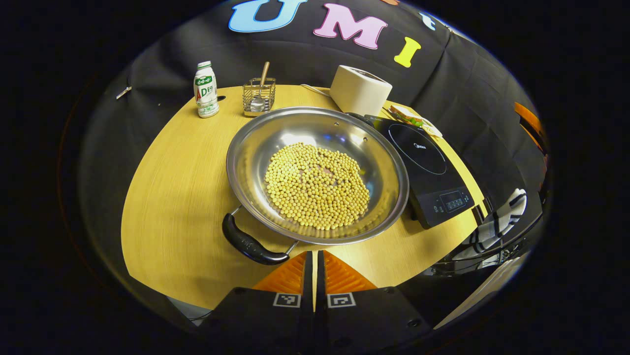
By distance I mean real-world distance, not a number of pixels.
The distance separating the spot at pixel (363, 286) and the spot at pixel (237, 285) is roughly 17.0 cm.
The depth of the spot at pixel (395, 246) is 22.5 cm.
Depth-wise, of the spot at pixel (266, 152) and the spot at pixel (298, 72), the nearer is the spot at pixel (266, 152).
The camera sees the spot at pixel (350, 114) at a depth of 34.5 cm.
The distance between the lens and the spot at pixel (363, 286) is 7.7 cm.
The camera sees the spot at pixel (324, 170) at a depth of 27.5 cm.
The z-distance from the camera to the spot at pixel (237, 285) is 14.6 cm.
